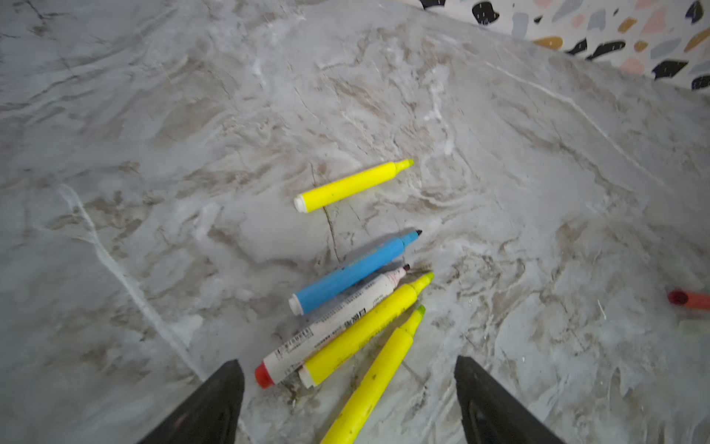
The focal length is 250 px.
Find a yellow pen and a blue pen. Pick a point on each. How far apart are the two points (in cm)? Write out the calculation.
Yellow pen: pixel (324, 363), depth ≈ 16.2 cm
Blue pen: pixel (341, 279), depth ≈ 18.3 cm
Offset across the image ≈ 4.8 cm
Depth offset = 18.3 - 16.2 = 2.1 cm
Distance = √(offset across the image² + depth offset²) = √(4.8² + 2.1²) = 5.2 cm
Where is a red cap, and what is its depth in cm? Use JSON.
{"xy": [264, 381], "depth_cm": 15.2}
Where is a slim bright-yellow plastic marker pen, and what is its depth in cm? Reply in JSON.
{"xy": [314, 199], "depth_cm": 20.2}
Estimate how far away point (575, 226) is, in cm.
27.5
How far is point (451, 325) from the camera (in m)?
0.204
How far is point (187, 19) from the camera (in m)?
0.262
